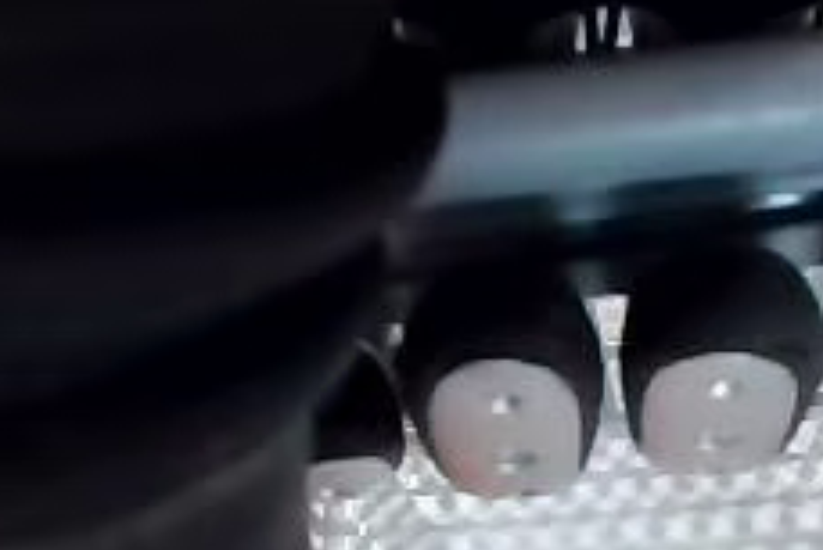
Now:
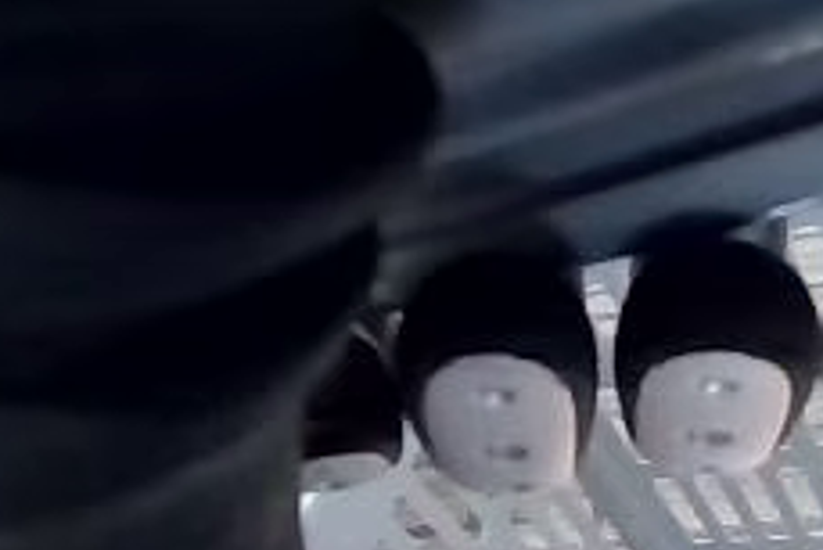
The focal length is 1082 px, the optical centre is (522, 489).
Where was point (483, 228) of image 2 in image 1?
on the gripper
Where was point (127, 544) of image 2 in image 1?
on the gripper
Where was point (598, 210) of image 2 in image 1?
on the gripper
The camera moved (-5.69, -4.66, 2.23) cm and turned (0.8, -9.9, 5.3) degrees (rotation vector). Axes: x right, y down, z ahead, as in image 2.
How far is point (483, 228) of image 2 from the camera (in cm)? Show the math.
Match in image 1: it moves with the camera, so can't triangulate
Depth by eye ≈ 8.6 cm
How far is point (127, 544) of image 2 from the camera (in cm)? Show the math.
Match in image 1: it moves with the camera, so can't triangulate
Depth by eye ≈ 6.2 cm
